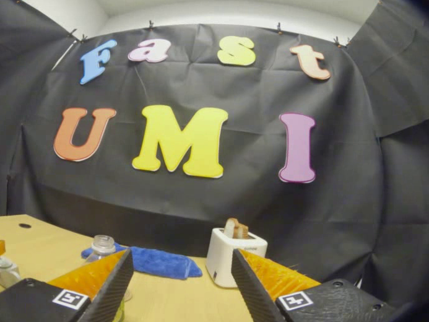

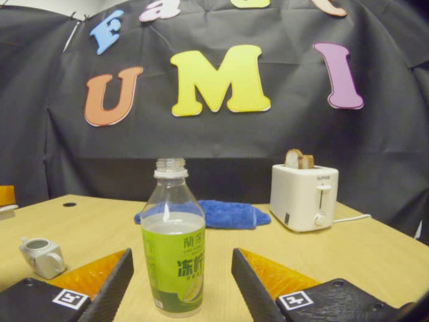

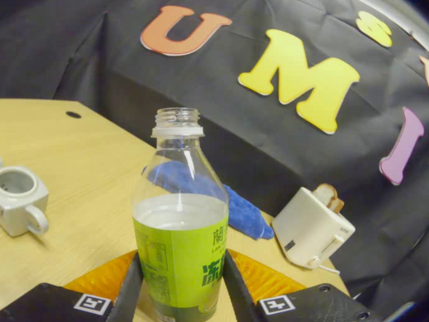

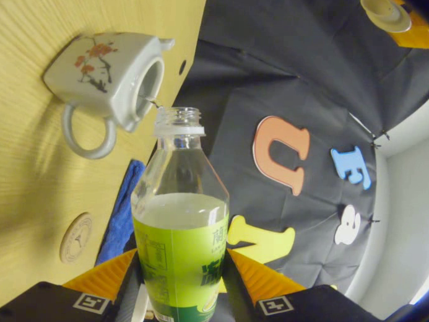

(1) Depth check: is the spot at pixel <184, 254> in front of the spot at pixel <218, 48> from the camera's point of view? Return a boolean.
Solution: True
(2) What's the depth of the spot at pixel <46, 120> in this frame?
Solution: Approx. 11.9 cm.
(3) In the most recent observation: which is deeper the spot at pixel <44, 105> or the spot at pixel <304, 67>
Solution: The spot at pixel <304, 67>.
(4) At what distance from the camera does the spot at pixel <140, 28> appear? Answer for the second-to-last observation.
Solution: Approx. 65.1 cm.
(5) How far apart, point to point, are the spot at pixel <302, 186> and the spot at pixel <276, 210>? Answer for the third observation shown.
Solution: Approx. 12.9 cm.
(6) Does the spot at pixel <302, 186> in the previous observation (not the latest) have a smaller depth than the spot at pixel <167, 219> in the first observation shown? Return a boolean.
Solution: True
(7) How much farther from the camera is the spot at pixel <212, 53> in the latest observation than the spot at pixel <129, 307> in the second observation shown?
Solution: 64.9 cm.
